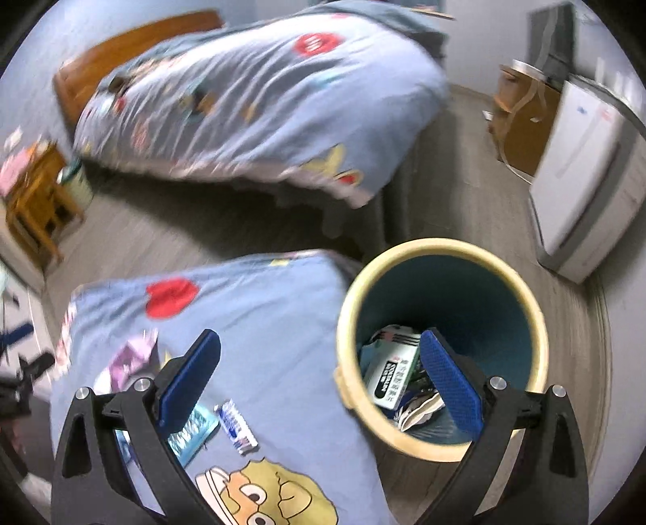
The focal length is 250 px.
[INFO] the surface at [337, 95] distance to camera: 241 millimeters
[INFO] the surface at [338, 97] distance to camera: 241 millimeters
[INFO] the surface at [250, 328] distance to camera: 271 millimeters
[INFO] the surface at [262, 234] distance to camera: 681 millimeters
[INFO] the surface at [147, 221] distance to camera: 777 millimeters
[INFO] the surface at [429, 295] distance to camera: 340 millimeters
